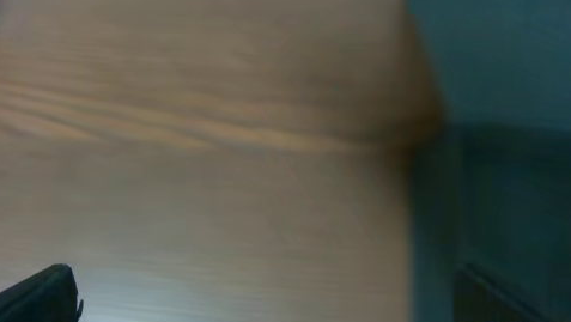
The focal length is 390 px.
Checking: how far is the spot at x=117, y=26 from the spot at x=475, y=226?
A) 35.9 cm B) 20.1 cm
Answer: A
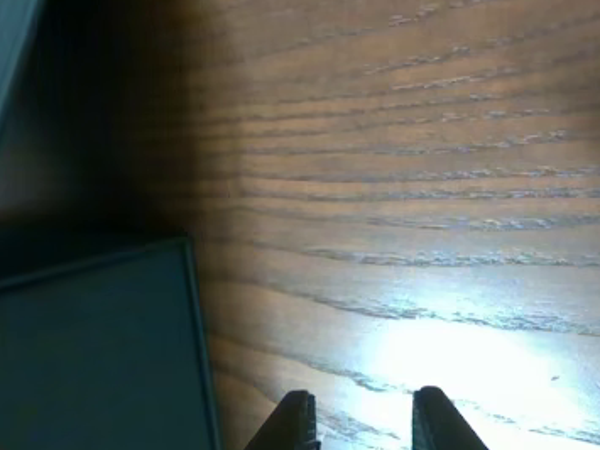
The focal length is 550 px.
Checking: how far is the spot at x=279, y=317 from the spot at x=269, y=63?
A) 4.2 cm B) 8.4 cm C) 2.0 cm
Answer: B
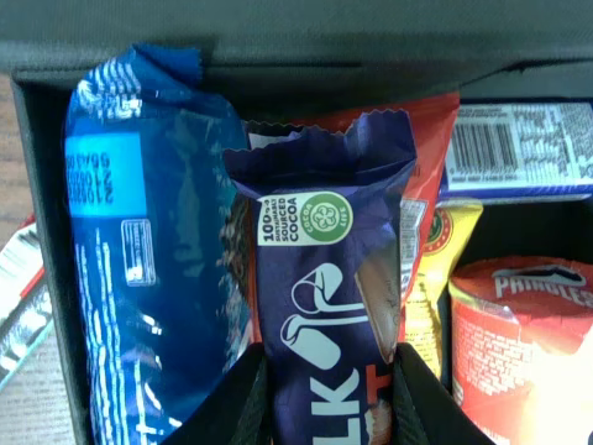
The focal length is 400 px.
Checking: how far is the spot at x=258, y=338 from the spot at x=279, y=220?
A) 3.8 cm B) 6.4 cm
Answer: A
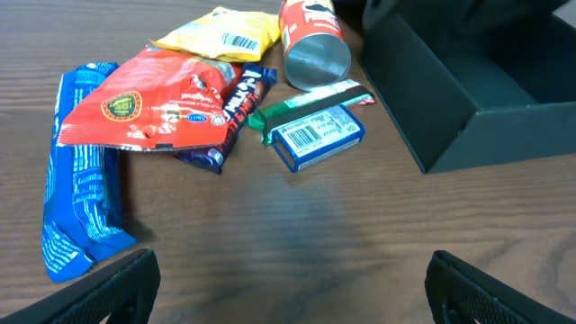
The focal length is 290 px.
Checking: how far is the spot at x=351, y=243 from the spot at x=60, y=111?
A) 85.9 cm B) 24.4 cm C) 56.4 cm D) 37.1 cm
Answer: B
